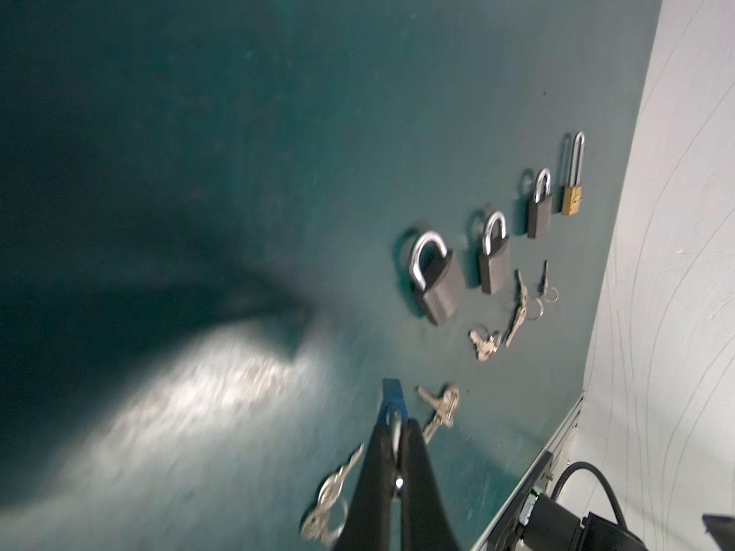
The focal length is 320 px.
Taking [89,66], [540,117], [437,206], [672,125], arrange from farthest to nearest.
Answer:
[672,125] > [540,117] > [437,206] > [89,66]

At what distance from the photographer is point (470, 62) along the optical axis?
16.6 cm

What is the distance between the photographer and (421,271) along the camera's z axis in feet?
0.571

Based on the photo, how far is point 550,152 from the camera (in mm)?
267

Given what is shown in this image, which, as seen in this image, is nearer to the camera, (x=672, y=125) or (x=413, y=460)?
(x=413, y=460)

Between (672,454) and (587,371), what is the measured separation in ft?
0.559

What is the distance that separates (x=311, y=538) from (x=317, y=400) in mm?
70

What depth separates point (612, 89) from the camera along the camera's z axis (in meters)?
0.356

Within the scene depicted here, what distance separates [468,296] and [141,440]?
0.598 ft

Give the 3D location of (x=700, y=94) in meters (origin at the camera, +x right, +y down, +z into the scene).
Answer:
(0.528, -0.267, 0.463)

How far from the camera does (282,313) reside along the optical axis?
124 millimetres

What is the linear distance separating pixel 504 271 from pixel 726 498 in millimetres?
657

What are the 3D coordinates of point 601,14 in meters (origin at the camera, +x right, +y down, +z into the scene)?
(0.224, -0.233, 0.283)

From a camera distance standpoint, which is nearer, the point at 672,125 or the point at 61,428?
the point at 61,428

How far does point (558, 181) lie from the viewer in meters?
0.295

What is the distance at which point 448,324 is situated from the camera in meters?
0.210

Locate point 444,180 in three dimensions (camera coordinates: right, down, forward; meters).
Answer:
(0.043, -0.049, 0.173)

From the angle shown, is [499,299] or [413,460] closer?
[413,460]

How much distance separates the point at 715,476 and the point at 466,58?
750 millimetres

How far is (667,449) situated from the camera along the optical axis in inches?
21.77

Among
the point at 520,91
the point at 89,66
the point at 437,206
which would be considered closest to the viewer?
the point at 89,66

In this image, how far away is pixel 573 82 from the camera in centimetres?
26.9
